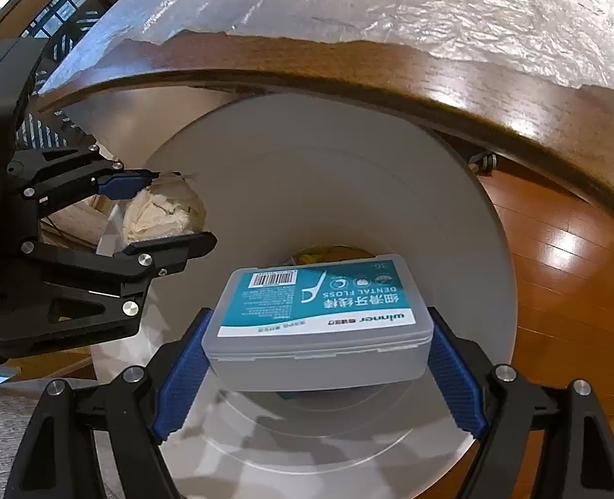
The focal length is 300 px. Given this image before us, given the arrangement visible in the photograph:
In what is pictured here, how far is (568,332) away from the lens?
667 millimetres

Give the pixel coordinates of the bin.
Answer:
(432, 212)

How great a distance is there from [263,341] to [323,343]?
0.020 metres

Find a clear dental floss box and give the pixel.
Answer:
(318, 324)

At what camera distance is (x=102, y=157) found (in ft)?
0.462

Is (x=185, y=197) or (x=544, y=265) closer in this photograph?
(x=185, y=197)

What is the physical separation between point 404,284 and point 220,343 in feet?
0.234

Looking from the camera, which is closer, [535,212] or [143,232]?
[143,232]

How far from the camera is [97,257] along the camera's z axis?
100 millimetres

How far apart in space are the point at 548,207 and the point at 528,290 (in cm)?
31.0

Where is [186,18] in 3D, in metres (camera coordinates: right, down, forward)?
(-0.073, -0.133, 0.125)

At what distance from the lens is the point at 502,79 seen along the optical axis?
0.067m

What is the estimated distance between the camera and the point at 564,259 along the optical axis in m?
0.729

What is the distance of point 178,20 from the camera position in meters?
0.128

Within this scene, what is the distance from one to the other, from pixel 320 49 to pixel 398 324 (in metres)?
0.098

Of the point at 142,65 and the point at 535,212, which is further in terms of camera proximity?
the point at 535,212

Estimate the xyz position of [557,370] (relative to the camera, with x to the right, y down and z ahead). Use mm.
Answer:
(796, 403, 648)

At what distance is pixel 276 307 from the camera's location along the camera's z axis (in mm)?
109

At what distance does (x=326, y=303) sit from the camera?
0.349 feet
